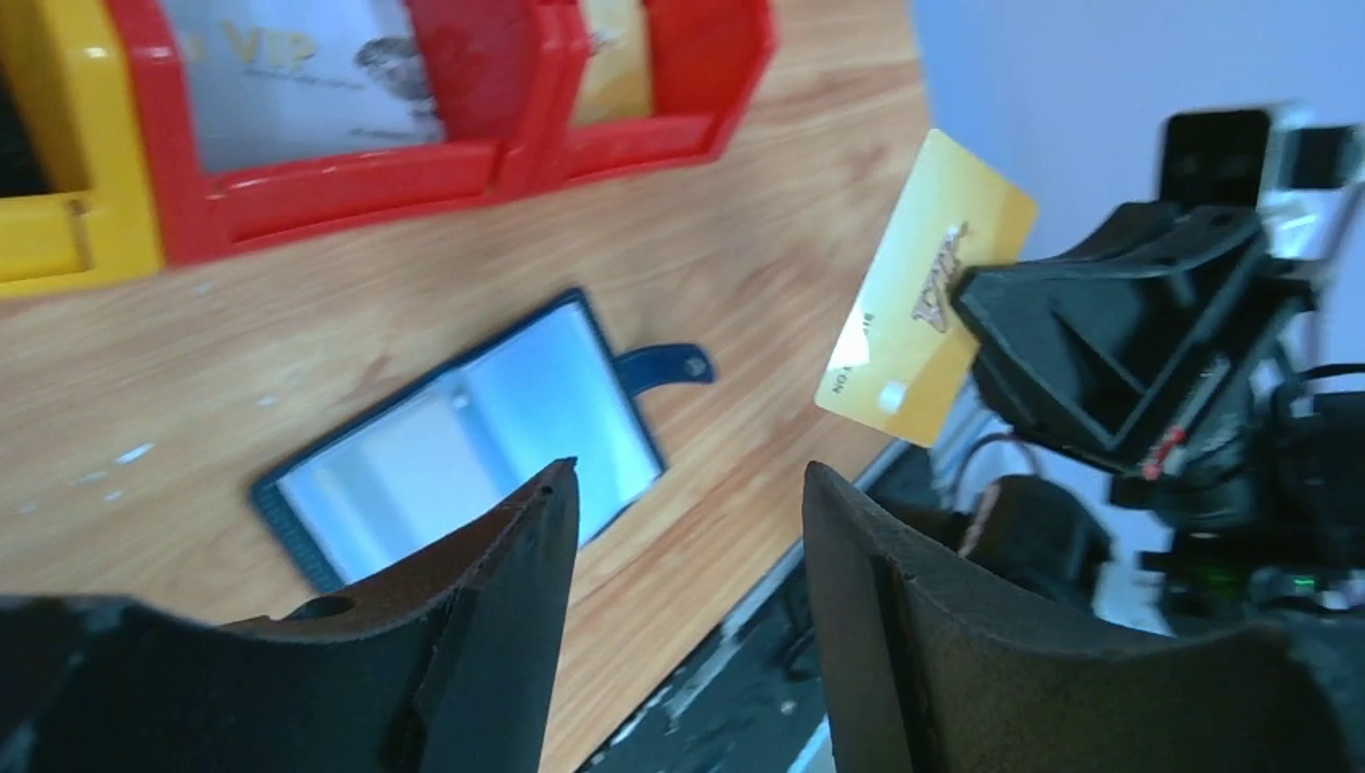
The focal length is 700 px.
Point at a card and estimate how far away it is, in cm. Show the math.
Location: (964, 216)
Endpoints: (872, 425), (986, 166)
Span in the image = sqrt((986 - 872)^2 + (425 - 166)^2) = 283 px
Actual span ≈ 8.1 cm
Distance from the camera = focal length * actual span / span in the image = 700 * 8.1 / 283 = 20.0 cm
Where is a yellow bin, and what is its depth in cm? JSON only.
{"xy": [78, 232], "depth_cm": 16.7}
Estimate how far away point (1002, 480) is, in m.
0.43
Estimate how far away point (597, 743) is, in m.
0.33
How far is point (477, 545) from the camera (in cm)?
9.7
